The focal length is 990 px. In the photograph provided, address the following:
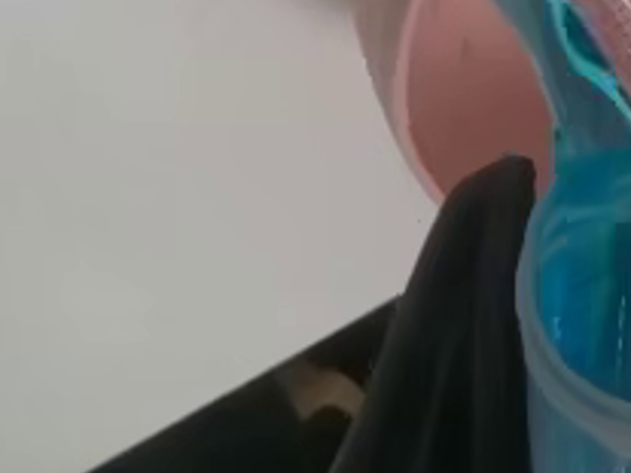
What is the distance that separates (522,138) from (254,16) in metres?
0.08

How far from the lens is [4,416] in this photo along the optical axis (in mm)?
352

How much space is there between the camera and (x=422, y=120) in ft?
0.83

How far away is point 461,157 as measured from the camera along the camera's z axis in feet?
0.89

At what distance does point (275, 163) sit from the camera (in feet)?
1.06

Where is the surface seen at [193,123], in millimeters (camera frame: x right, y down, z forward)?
(-32, -32, 299)

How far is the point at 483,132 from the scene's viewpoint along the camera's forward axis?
11.31 inches

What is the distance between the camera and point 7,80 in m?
0.27

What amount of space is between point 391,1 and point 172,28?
0.08 metres

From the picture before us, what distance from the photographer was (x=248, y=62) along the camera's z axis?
0.955 ft

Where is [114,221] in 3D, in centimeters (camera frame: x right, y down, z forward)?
(-5.6, -0.4, 31.1)

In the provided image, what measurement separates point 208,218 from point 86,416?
9.2 cm

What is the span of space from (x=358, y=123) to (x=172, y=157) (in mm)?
60

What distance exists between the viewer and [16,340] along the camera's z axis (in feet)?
1.08

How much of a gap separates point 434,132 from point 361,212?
4.08 inches

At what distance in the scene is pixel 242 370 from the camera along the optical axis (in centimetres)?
39.4

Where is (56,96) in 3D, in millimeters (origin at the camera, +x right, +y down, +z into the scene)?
(-63, -35, 273)
